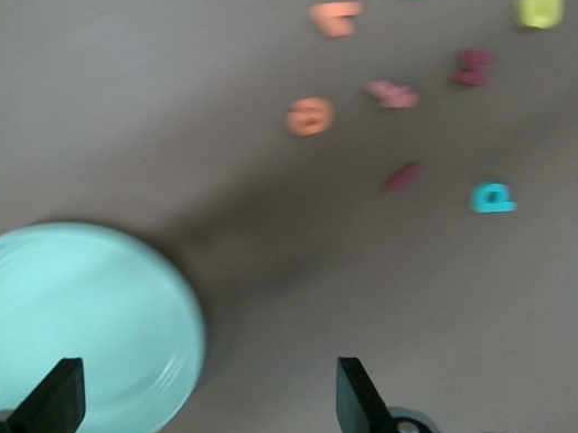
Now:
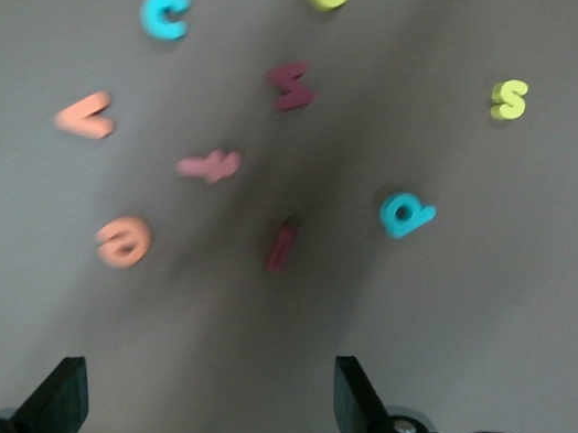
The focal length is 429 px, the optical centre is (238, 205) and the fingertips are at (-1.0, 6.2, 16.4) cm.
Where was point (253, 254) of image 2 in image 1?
[381, 172]
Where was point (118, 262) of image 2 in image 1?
[295, 130]
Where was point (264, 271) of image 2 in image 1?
[380, 188]
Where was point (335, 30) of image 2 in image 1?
[525, 44]
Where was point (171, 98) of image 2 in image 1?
[393, 33]
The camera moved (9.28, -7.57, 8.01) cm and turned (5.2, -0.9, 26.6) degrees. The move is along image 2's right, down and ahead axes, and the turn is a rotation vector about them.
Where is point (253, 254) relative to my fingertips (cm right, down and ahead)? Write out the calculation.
In image 1: (381, 172)
Lens distortion: small
With the camera's turn undone = (381, 172) rotated by (-5.2, 0.9, -26.6) degrees = (366, 148)
Disparity in x = 366 - 253 = 113 px
Pixels from centre = 366 - 238 = 128 px
Depth = (focal length * move right - pixels from centre * move ahead) / disparity = (429 * 9.28 - 128 * 8.01) / 113 = (3981.12 - 1025.28) / 113 = 2955.84 / 113 = 26.2 cm
Right of the camera = (x - centre x) * depth / focal length = (253 - 238) * 26.2 / 429 = 0.9 cm
Down from the camera = (y - centre y) * depth / focal length = (254 - 205) * 26.2 / 429 = 3.0 cm
Offset = (right, down, depth) - fingertips = (0.9, 3.0, 26.2) - (-1.0, 6.2, 16.4) = (1.9, -3.2, 9.8) cm
Is that point where the fingertips would close? no
